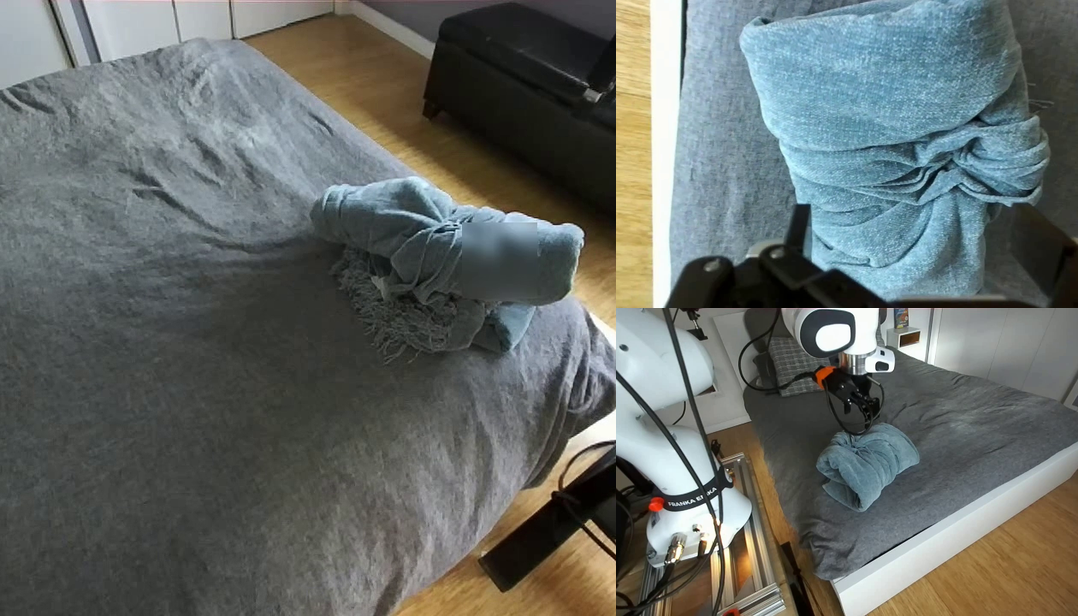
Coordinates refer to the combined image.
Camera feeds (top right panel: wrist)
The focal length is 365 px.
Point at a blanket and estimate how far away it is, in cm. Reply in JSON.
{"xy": [889, 84], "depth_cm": 31.5}
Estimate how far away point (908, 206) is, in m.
0.42
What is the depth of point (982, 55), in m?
0.28
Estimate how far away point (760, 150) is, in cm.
51.4
